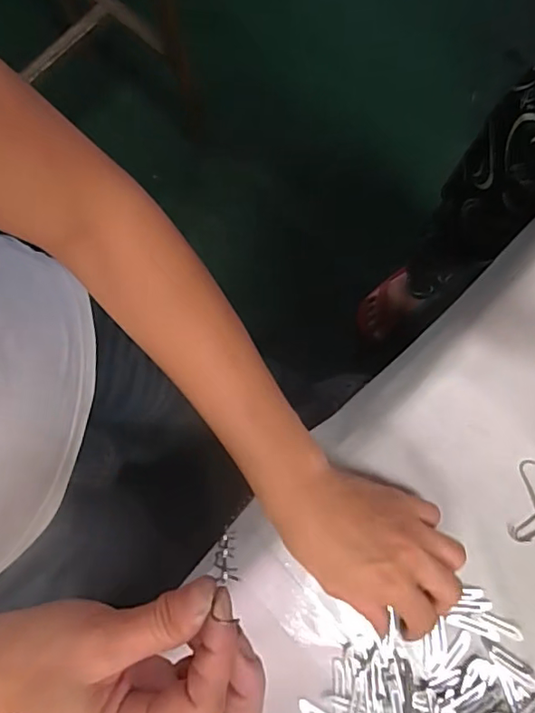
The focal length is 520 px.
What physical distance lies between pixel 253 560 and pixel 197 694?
16.4 centimetres

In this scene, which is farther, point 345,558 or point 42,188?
point 345,558

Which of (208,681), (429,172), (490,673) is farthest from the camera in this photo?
(429,172)

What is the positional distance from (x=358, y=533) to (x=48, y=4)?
3.802ft

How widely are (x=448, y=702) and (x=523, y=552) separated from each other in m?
0.107

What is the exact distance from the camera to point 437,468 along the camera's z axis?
0.384m

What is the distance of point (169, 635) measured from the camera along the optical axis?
0.235 meters

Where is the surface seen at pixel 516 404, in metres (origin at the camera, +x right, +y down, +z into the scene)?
(0.180, 0.032, 0.389)

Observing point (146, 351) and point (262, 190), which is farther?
point (262, 190)

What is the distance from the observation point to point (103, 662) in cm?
22.9

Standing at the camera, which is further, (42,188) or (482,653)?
(482,653)

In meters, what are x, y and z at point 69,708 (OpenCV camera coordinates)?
(-0.080, 0.138, 0.226)

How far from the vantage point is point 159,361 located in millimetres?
332

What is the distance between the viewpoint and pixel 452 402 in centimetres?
38.8

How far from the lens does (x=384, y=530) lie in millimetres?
323

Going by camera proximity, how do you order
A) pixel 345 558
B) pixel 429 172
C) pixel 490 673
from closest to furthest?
1. pixel 345 558
2. pixel 490 673
3. pixel 429 172

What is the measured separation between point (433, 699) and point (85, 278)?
347 mm

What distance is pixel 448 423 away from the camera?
387mm

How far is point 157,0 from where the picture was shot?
1277mm

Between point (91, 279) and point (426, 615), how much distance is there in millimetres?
286

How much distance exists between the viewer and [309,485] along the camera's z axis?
0.325 m

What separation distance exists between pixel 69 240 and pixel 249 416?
0.488 ft

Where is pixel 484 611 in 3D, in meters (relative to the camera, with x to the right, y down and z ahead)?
(0.145, 0.167, 0.376)
